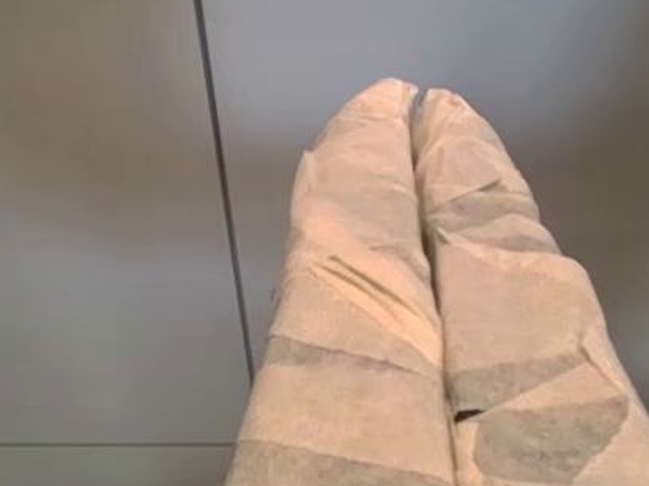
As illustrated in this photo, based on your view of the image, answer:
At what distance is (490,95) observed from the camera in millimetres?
630

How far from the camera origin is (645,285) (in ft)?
2.537

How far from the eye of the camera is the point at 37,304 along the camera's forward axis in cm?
77.6

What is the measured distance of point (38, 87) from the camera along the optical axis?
618 millimetres

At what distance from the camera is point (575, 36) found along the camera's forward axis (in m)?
0.598

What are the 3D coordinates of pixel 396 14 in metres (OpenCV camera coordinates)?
(0.041, -0.132, 0.584)

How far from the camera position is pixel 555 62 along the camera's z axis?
612 mm

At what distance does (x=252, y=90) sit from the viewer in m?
0.625

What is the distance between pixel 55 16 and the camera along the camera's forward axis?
0.580 metres

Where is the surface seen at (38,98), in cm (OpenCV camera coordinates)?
(-17.6, -9.0, 62.5)

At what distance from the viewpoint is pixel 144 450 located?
0.947 meters

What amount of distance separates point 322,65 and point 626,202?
240 mm

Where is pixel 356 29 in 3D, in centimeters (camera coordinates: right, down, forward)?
(1.8, -12.5, 59.2)
